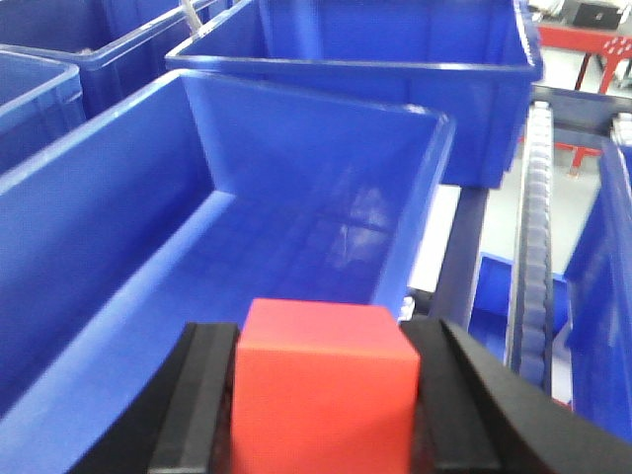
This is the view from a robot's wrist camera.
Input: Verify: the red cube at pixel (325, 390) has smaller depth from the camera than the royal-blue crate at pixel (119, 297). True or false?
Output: true
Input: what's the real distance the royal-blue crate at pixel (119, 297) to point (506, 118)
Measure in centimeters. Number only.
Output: 50.3
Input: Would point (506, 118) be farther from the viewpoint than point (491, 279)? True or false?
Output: false
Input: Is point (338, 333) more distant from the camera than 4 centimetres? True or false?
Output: true
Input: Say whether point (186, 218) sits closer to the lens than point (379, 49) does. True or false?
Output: true
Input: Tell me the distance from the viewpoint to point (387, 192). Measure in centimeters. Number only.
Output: 60.6
